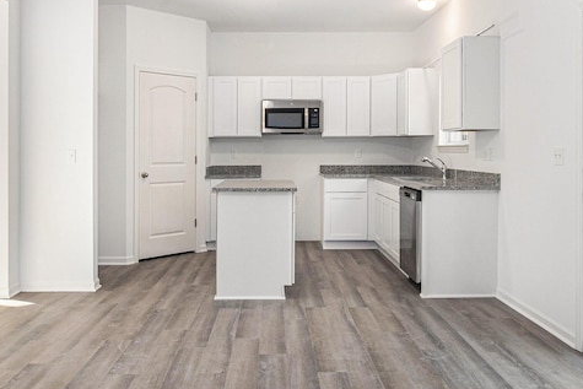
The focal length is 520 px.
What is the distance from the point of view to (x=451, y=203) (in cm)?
421

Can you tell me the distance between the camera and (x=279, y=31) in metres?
6.61

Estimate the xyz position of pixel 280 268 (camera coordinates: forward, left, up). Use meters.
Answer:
(4.17, 0.09, -0.59)

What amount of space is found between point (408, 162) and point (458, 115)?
257 cm

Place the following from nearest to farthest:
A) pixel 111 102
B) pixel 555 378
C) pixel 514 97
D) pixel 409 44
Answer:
1. pixel 555 378
2. pixel 514 97
3. pixel 111 102
4. pixel 409 44

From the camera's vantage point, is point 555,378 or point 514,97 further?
point 514,97

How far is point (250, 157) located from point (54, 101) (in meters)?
2.87

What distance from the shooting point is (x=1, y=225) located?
4.18 m

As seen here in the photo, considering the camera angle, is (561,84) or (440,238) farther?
(440,238)

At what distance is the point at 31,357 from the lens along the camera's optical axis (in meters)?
2.94

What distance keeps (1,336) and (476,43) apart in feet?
13.3

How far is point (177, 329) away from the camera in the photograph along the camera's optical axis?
343cm

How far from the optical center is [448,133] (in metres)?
5.45

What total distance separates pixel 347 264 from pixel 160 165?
2.31m

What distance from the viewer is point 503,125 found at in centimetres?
410

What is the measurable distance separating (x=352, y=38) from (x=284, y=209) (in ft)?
11.4

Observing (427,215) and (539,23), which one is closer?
(539,23)

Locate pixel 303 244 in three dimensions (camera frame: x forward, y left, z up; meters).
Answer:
(6.61, -0.15, -0.64)

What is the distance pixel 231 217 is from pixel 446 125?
2.06 meters

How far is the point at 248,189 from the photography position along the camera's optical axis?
158 inches

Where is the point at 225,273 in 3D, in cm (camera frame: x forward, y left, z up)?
(416, 53, -62)

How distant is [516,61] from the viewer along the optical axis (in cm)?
389

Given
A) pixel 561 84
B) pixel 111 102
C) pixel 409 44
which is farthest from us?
pixel 409 44
